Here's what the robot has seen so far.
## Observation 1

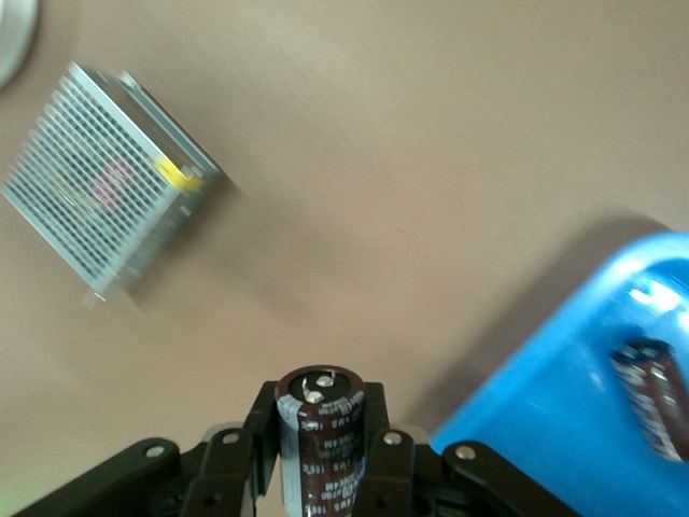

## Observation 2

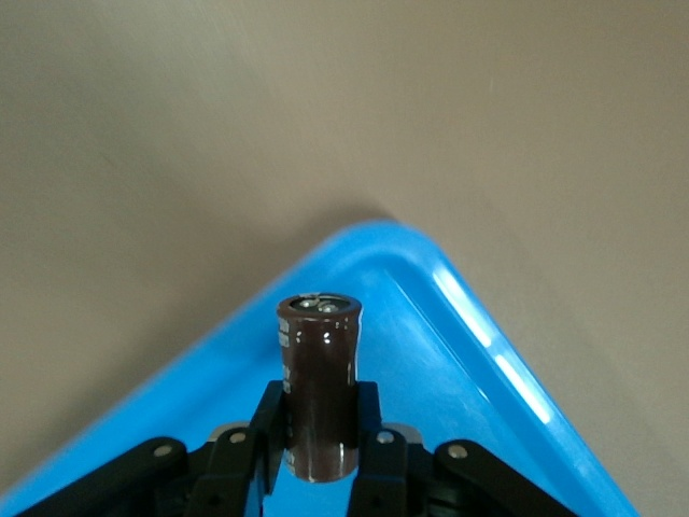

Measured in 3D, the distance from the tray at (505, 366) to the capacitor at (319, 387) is 9.9 cm.
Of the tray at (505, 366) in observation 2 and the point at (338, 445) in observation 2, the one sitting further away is the tray at (505, 366) in observation 2.
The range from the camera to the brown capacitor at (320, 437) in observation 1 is 13.0 cm.
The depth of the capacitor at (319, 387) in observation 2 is 13.6 cm.
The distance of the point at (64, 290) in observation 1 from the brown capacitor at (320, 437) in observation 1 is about 30.9 cm.
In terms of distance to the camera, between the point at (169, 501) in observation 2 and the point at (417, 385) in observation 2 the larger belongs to the point at (417, 385) in observation 2.
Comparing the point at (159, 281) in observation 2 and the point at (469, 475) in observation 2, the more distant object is the point at (159, 281) in observation 2.
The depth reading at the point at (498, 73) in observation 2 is 21.0 cm.
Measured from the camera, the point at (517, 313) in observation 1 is 26.0 cm away.
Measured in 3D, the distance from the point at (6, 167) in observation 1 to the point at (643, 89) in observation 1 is 44.5 cm.
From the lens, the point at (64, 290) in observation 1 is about 33.9 cm away.
